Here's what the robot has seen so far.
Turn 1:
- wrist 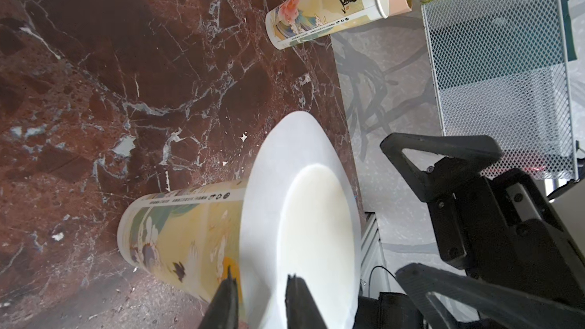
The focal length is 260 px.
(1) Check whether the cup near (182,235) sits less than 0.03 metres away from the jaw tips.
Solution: No.
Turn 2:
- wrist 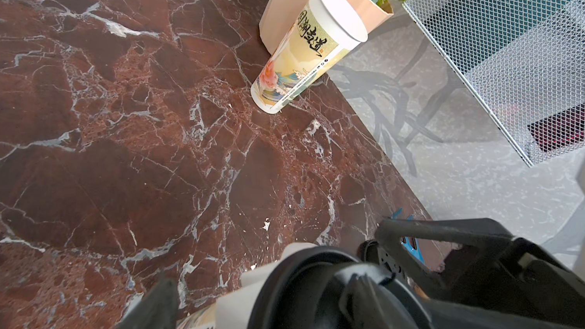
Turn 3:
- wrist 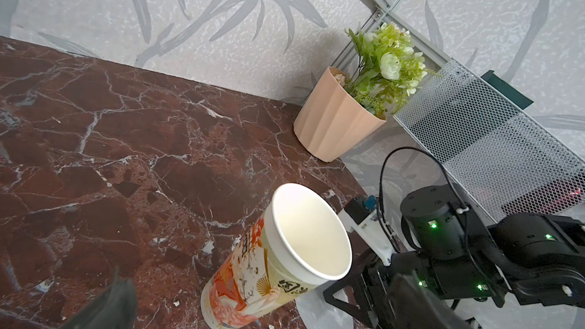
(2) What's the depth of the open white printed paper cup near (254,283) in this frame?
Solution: 0.24 metres.
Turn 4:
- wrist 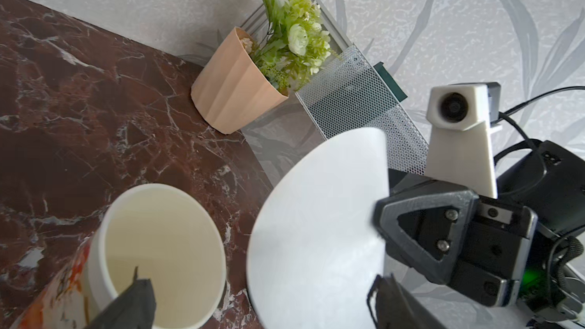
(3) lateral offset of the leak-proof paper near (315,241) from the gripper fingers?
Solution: Right 0.03 metres.
